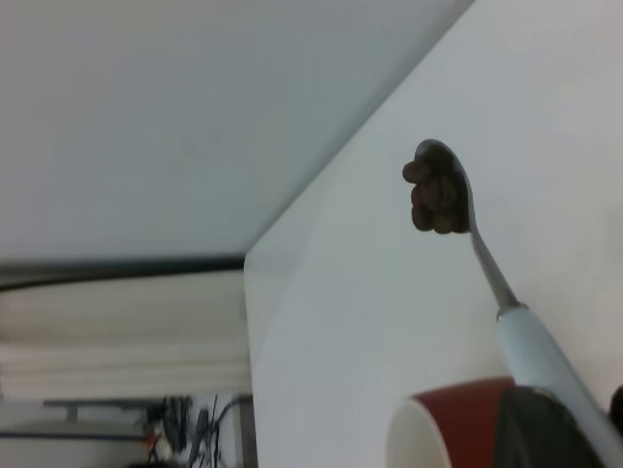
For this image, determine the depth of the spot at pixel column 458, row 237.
50.2 centimeters from the camera.
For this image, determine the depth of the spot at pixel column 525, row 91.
43.6 centimeters from the camera.
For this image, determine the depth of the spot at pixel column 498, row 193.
46.1 centimeters from the camera.
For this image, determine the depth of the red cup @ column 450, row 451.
34.7 centimeters from the camera.
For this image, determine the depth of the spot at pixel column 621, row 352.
36.8 centimeters from the camera.
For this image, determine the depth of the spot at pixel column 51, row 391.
94.1 centimeters from the camera.
